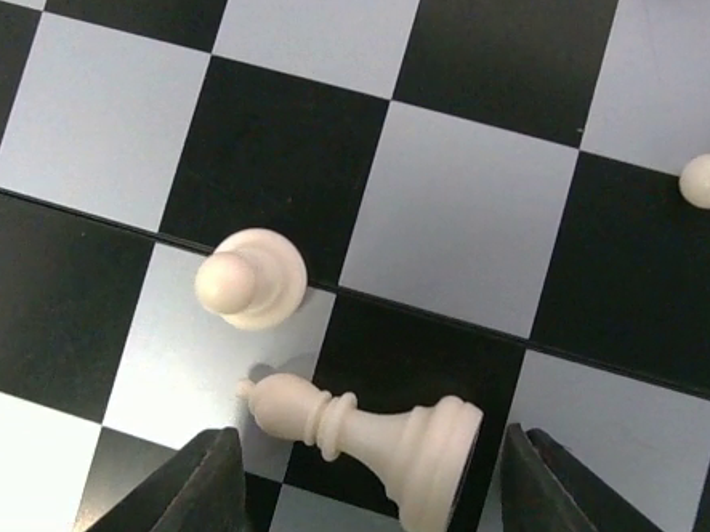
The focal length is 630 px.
the white bishop at pixel x=372, y=436 observed depth: 9 cm.
measured depth of pixel x=588, y=231: 10 cm.
direct distance pixel x=488, y=414–pixel x=18, y=225: 8 cm.
point-to-point distance pixel x=399, y=95–the white pawn at pixel x=250, y=279: 4 cm.
